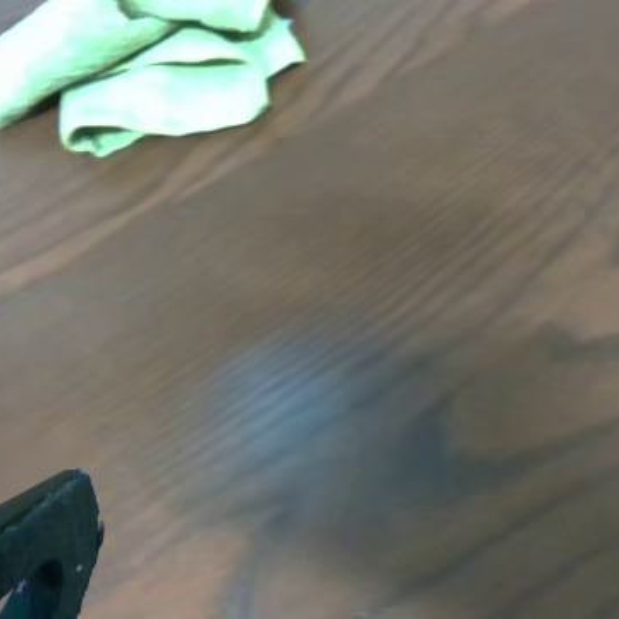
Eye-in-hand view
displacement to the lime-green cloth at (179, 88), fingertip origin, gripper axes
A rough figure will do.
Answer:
Left: 4 inches, up: 2 inches, forward: 12 inches.
